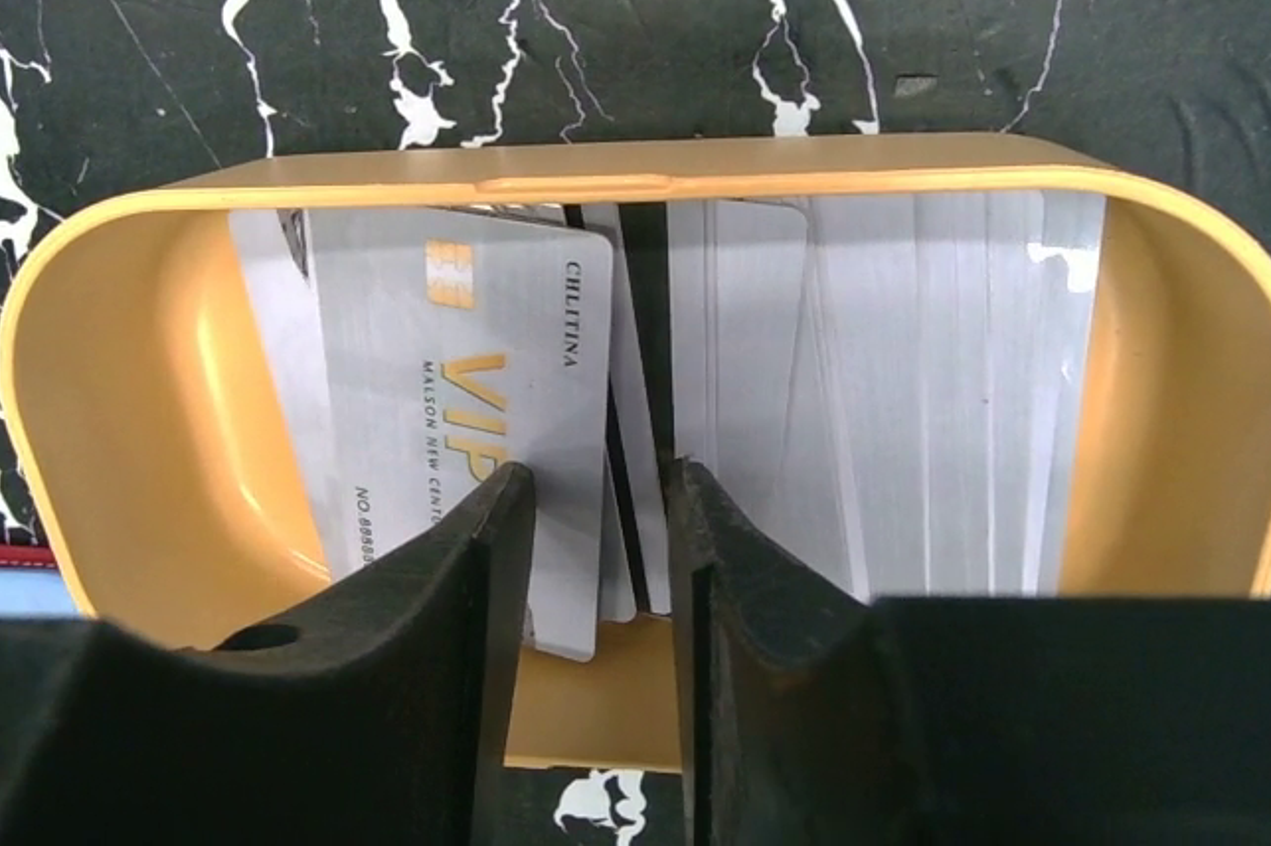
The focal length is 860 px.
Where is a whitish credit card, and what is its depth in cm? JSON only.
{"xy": [463, 293], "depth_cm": 13.9}
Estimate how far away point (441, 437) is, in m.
0.152
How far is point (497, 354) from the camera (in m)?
0.143
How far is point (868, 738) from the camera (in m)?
0.039
